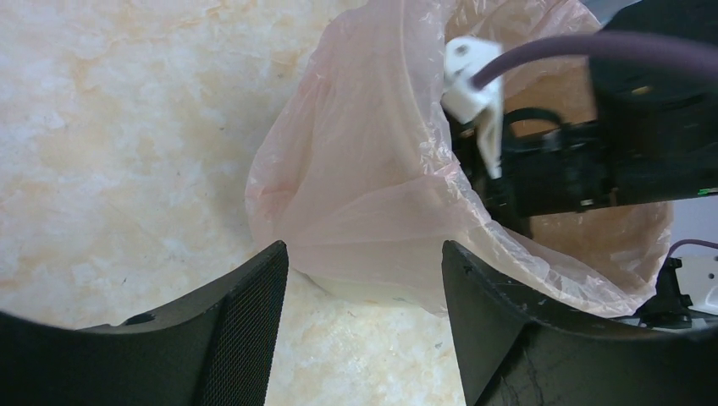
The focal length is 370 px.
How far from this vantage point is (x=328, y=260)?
235 mm

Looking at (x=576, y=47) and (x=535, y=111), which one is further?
(x=535, y=111)

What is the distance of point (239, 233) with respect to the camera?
1.137 feet

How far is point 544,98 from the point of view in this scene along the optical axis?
30.6 centimetres

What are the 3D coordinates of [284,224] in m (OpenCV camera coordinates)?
(-0.056, 0.015, 0.257)

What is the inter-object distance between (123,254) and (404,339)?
28.3 centimetres

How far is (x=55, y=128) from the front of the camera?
29.6cm

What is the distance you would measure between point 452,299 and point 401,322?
0.29 m

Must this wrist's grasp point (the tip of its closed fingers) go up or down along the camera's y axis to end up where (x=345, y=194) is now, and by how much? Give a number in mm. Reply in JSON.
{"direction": "up", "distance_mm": 24}

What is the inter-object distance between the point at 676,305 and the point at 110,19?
70.1 centimetres

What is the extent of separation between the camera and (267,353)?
11.9 centimetres

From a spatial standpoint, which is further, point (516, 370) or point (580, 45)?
point (580, 45)

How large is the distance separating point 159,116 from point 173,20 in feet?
0.37

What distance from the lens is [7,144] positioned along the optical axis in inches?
10.98

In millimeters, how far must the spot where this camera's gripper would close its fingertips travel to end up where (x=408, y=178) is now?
36

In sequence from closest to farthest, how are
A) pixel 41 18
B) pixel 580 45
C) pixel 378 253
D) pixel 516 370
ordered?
pixel 516 370, pixel 580 45, pixel 378 253, pixel 41 18

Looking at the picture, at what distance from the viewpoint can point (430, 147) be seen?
0.496ft

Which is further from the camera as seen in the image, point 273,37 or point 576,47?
point 273,37

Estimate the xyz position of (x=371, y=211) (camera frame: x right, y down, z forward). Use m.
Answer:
(0.003, 0.004, 0.183)

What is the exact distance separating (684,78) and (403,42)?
4.31 inches

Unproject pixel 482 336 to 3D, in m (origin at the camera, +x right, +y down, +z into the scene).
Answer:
(0.031, 0.036, 0.097)

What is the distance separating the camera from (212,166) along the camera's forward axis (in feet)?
1.16

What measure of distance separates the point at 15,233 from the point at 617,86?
0.39 meters

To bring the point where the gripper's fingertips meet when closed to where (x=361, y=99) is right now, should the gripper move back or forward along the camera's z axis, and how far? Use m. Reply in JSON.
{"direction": "forward", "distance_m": 0.029}

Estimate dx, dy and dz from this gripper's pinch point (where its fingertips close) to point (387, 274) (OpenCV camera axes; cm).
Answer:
(1.3, 2.2, 6.2)

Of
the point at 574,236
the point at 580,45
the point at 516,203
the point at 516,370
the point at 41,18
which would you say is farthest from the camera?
the point at 41,18

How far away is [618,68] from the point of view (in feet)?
0.50
